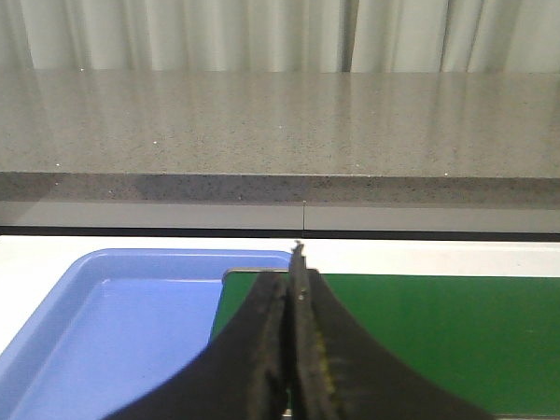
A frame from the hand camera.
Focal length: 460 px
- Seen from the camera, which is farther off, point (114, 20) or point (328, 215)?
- point (114, 20)
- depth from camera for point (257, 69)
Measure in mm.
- roughly 1176 mm
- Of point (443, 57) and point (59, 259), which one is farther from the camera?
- point (443, 57)
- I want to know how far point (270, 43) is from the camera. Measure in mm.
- roughly 1126 mm
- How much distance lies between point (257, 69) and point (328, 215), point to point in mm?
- roughly 690 mm
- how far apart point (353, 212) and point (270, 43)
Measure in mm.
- roughly 680 mm
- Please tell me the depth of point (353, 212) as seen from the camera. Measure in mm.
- roughly 601 mm
